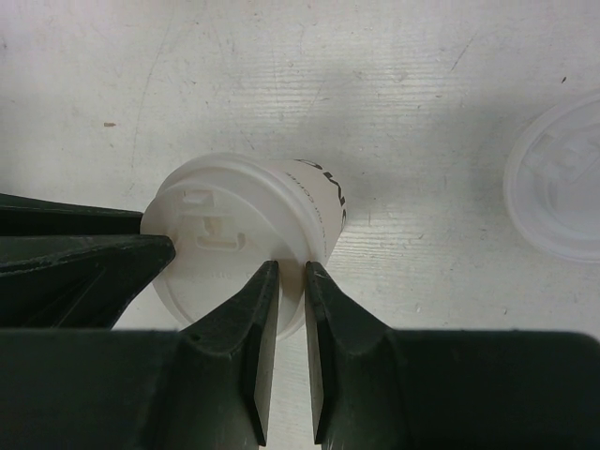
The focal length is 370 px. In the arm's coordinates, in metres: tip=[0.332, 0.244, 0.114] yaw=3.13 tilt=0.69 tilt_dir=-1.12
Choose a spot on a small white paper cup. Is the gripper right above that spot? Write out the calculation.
Small white paper cup: pixel (314, 202)
Spot straight below the gripper: (290, 270)
Error right in the image ≈ 0.002 m
Error up in the image ≈ 0.024 m
Image right, in the arm's axes = (cos(yaw), sin(yaw)) = (cos(3.13), sin(3.13)) = (-1.000, 0.012)
Image up, in the arm's axes = (-sin(yaw), cos(yaw)) = (-0.012, -1.000)
Move = error right × image right + error up × image up = 0.002 × (-1.000, 0.012) + 0.024 × (-0.012, -1.000) = (-0.002, -0.024) m
Target = tip + move = (0.332, 0.244) + (-0.002, -0.024) = (0.330, 0.220) m
Distance to move = √((-0.002)² + (-0.024)²) = 0.024 m
Lined up (within 0.02 m)? 0.024 ≥ 0.02, so no
